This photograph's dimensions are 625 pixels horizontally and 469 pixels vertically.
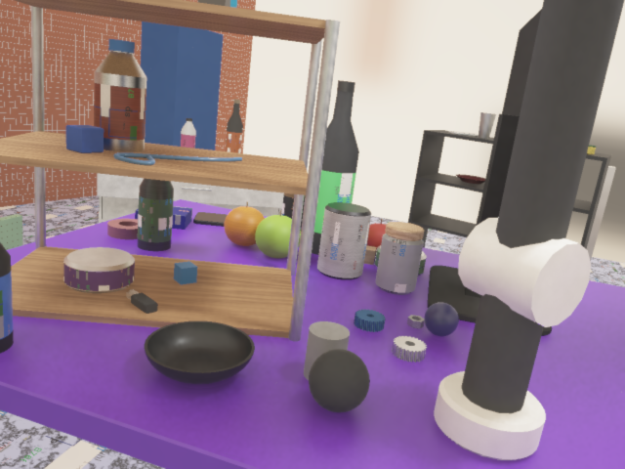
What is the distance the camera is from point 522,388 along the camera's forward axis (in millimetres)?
459

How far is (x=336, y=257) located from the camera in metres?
0.827

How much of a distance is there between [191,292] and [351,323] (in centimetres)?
21.2

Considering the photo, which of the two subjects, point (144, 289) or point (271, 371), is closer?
point (271, 371)

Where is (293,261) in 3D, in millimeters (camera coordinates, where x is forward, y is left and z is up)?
(825, 29, -42)

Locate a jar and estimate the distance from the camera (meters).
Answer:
(399, 258), 0.784 meters

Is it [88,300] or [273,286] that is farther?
[273,286]

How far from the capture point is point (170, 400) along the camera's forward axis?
1.574 feet

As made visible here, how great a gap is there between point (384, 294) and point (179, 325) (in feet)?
1.121

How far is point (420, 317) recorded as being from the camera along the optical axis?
70.7cm

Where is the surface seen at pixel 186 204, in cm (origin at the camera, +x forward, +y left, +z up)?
(119.0, 28.2, 6.7)

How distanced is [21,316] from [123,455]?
1.234 m

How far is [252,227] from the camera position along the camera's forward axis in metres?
0.913

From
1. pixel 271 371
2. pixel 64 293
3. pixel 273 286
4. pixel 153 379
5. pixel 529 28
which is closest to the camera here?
pixel 153 379

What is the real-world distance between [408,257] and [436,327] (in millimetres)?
148

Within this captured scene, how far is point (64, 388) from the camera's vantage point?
47.8 centimetres

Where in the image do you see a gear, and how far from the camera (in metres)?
(369, 320), 0.666 metres

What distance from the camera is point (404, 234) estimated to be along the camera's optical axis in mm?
777

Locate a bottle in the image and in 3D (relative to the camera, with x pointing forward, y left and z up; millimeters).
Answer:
(155,215), at (846, 249, 30)

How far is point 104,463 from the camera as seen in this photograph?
1606 mm
